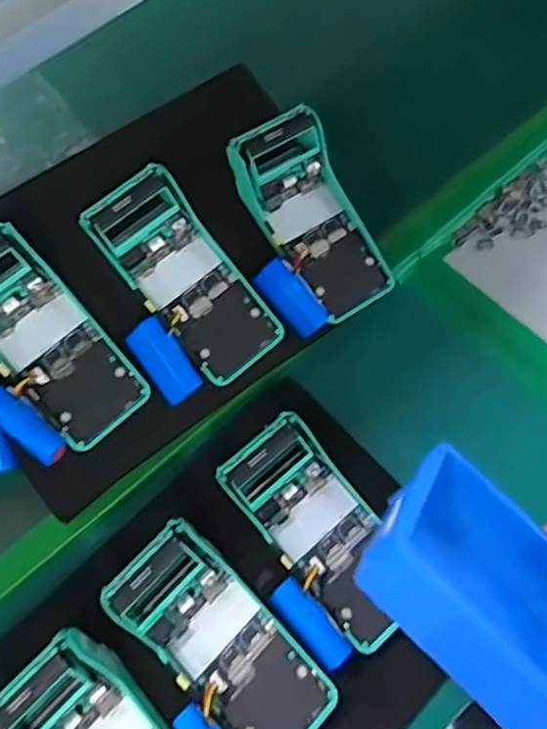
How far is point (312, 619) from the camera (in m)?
0.436
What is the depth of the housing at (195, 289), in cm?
49.9
